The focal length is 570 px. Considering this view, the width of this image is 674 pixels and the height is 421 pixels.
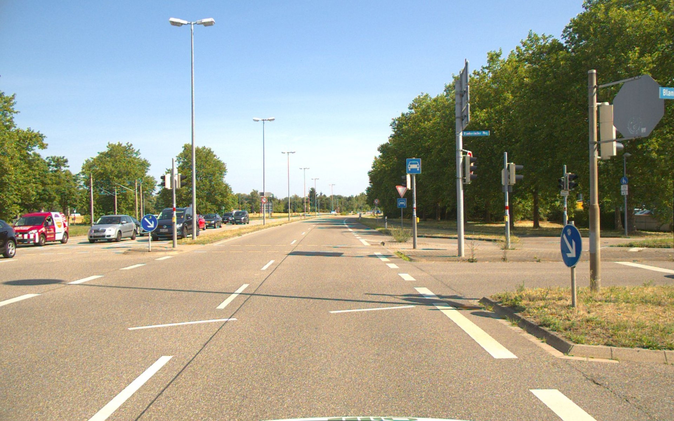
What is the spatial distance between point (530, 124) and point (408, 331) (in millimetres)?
30248

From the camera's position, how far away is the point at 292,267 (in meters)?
15.6

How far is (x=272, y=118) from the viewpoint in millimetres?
56486

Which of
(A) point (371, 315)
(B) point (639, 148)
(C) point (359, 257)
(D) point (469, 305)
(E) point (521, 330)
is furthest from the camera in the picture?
(B) point (639, 148)

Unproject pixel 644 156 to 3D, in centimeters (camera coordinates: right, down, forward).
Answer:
(1711, -272, 3208)

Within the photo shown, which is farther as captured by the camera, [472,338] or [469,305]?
[469,305]

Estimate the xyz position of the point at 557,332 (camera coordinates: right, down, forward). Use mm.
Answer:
(2571, 1430, 6783)

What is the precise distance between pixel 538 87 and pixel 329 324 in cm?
3048

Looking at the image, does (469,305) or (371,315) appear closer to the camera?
(371,315)

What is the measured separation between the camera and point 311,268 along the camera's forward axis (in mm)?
15156

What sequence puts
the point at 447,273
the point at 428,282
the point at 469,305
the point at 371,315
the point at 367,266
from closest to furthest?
the point at 371,315, the point at 469,305, the point at 428,282, the point at 447,273, the point at 367,266

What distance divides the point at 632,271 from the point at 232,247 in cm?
1602

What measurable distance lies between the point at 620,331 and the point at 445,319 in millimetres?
2385

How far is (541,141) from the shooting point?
37.9 m

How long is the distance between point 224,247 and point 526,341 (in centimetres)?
1923

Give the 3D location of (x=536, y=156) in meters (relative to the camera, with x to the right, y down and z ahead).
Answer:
(13.35, -3.34, 39.03)

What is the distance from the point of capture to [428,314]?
845 centimetres

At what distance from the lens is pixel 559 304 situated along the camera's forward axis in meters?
8.27

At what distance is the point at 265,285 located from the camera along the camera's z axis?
38.6 feet

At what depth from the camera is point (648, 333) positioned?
21.1 feet

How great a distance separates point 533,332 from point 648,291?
3.41m

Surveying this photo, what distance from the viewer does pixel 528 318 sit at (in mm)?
7653

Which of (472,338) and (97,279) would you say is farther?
(97,279)
